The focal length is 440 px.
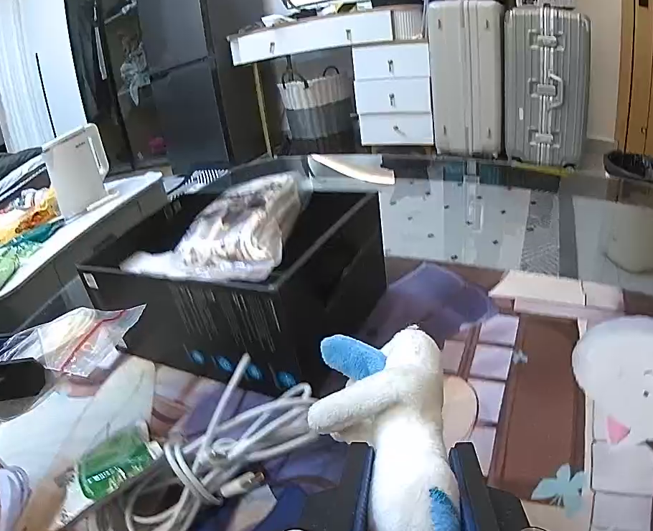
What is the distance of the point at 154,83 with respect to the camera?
2.317 meters

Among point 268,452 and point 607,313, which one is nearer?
point 268,452

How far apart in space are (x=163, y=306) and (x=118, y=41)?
9.639 feet

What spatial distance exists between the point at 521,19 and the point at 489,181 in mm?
1398

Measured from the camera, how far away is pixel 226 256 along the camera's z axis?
226mm

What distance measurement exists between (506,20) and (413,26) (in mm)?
399

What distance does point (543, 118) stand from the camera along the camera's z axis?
1.575 m

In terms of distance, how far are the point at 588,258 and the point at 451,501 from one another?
309mm

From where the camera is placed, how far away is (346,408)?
115mm

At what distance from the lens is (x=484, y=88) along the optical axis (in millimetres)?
1657

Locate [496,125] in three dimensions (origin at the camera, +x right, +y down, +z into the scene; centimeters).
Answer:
(69.0, -62.2, 172.0)

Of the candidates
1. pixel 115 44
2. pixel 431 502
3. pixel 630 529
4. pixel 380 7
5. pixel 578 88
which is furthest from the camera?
pixel 115 44

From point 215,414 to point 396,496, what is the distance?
0.499ft

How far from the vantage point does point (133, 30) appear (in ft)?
7.538

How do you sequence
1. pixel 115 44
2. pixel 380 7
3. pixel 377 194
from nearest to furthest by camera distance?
pixel 377 194
pixel 380 7
pixel 115 44

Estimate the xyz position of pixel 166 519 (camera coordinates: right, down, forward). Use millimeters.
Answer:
(-80, 110, 170)

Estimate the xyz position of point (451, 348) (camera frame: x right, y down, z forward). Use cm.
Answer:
(7.3, 4.8, 24.8)

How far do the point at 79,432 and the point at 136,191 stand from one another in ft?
3.231

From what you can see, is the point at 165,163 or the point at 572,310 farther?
the point at 165,163

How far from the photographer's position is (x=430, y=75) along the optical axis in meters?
1.748

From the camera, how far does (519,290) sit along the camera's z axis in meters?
0.288

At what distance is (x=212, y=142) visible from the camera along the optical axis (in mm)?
2357

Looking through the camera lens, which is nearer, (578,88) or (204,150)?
(578,88)
